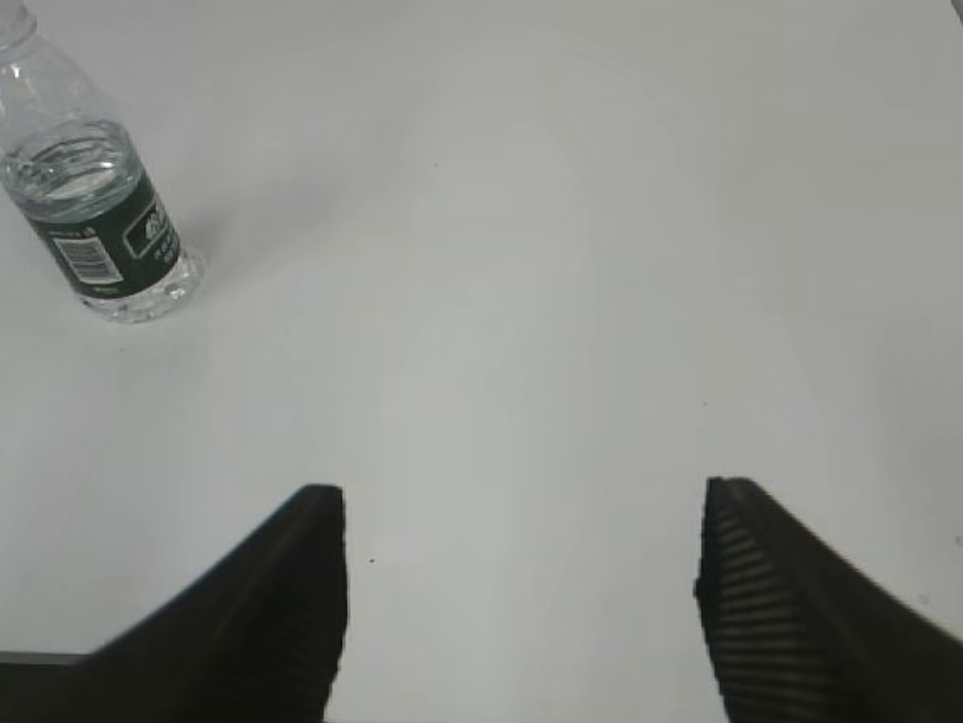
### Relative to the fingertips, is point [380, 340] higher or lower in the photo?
higher

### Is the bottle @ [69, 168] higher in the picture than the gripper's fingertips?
yes

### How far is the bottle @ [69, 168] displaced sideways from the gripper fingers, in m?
0.201 left

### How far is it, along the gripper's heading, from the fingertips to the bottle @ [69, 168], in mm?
283

